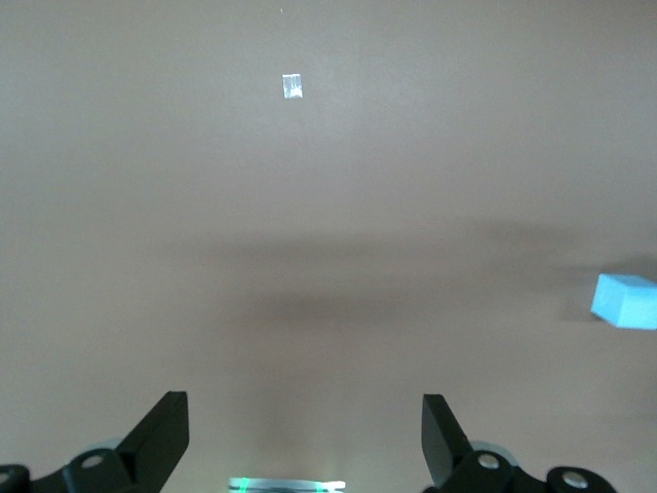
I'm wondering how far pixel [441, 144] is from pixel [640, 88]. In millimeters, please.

275 millimetres

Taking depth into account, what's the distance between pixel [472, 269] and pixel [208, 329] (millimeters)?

415 millimetres

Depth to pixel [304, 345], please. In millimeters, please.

628 millimetres

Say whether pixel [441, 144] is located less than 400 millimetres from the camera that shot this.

no

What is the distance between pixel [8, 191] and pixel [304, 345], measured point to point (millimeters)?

486 millimetres

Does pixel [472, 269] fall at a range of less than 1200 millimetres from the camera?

yes

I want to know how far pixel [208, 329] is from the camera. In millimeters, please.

620 millimetres

